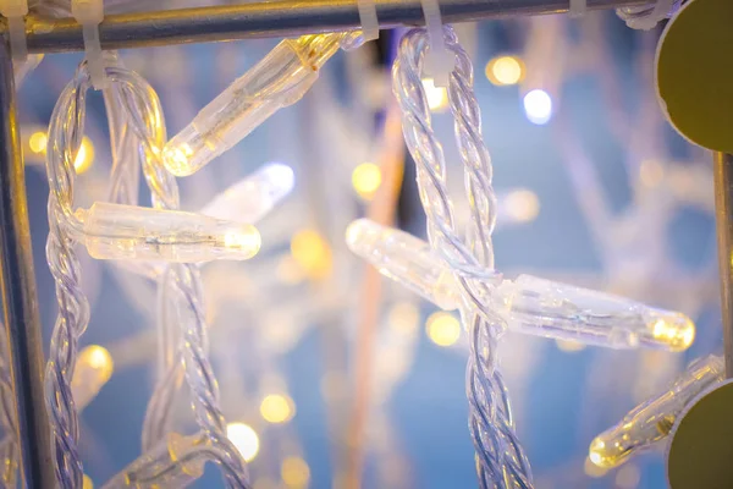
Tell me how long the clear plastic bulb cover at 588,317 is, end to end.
It's 3.7 cm long.
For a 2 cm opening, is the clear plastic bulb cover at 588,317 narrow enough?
Yes.
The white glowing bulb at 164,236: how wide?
About 0.9 cm, judging by the image.
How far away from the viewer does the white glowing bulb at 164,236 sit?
About 18.6 cm from the camera.
